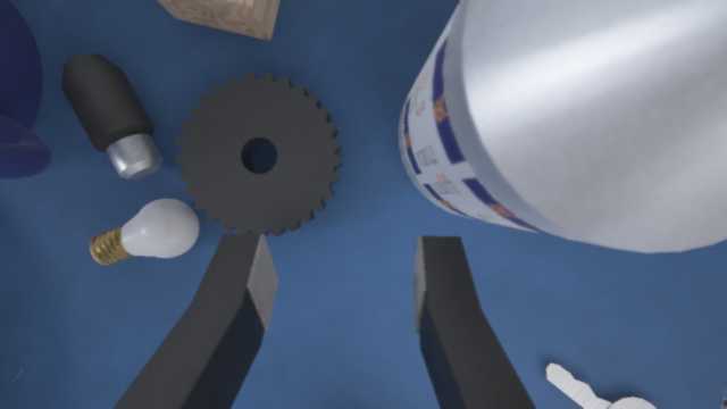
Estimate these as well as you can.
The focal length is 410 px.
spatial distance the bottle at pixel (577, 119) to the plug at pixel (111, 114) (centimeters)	14.3
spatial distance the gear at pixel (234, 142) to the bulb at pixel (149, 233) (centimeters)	4.2
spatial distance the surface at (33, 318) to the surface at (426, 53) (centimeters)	18.5
